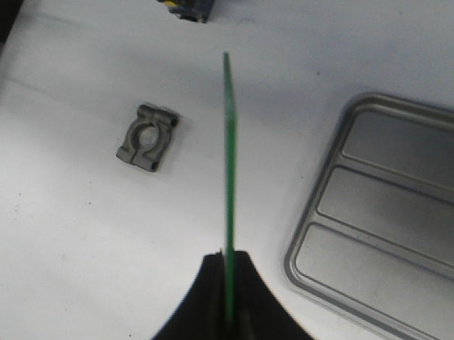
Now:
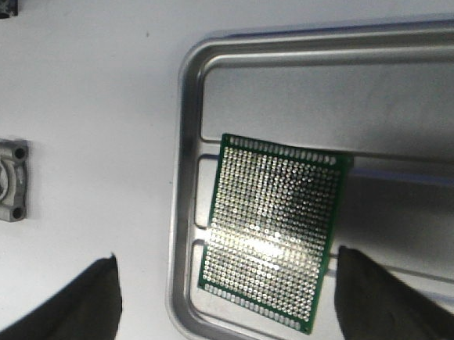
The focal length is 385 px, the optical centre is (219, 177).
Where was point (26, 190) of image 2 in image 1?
[164, 150]
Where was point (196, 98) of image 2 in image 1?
[346, 126]
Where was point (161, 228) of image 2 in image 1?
[283, 208]
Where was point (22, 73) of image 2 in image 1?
[193, 65]
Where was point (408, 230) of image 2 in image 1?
out of view
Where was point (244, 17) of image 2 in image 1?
[399, 86]
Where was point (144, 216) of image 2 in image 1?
[271, 196]
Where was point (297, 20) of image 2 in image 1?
[438, 100]
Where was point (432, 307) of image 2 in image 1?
on the gripper
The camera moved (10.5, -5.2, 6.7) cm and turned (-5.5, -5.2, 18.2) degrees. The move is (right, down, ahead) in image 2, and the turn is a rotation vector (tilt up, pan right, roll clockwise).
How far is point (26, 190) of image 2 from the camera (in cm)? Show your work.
In image 1: (164, 150)
Lens distortion: small
Without the rotation = (164, 150) rotated by (5.5, 5.2, -18.2) degrees = (187, 127)
Disparity in x = 187 - 26 = 161 px
Pixels from centre = 187 - 219 = -32 px
Depth = (focal length × move right - pixels from centre × move ahead) / disparity = (385 × 10.5 - (-32) × 6.7) / 161 = (4042.5 - (-214.4)) / 161 = 4256.9 / 161 = 26.4 cm
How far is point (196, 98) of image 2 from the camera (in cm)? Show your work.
In image 1: (346, 126)
Lens distortion: small
Without the rotation = (346, 126) rotated by (5.5, 5.2, -18.2) degrees = (359, 41)
Disparity in x = 359 - 196 = 163 px
Pixels from centre = 359 - 219 = 140 px
Depth = (focal length × move right - pixels from centre × move ahead) / disparity = (385 × 10.5 - 140 × 6.7) / 163 = (4042.5 - 938) / 163 = 3104.5 / 163 = 19.0 cm
